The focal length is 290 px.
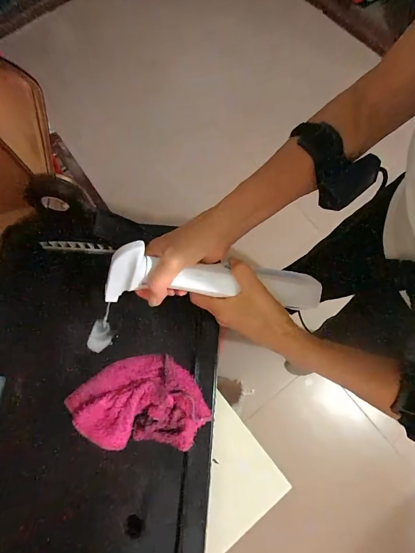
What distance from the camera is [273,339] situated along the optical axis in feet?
1.052

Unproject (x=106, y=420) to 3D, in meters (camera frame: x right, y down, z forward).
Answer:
(-0.124, 0.177, 0.356)

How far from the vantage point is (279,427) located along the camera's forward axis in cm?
162.1

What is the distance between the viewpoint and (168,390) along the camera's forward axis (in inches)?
14.07

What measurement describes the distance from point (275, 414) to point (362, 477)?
0.481m

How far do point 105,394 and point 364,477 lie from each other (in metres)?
1.642

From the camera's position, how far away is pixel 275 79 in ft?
2.783

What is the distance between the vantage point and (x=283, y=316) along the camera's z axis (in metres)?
0.316

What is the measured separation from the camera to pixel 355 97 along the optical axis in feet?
1.024

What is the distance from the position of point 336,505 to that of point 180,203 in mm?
1608

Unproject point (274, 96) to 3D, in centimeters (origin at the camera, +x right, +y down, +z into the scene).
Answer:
(20.6, -55.5, 90.8)

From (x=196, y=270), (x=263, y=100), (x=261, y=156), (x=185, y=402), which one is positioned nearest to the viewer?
(x=196, y=270)

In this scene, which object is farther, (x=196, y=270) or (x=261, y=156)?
(x=261, y=156)

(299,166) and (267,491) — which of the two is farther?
(267,491)

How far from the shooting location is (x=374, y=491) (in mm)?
1421

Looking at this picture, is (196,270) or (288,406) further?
(288,406)

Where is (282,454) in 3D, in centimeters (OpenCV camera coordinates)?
(39.9, 94.8, 156.2)

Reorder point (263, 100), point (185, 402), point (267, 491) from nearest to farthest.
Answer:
point (185, 402)
point (267, 491)
point (263, 100)

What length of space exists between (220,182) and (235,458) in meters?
0.935

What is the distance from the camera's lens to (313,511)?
4.691 ft

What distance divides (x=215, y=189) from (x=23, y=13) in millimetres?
1457

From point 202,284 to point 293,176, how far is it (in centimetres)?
16.0

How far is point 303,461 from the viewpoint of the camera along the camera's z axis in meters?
1.538
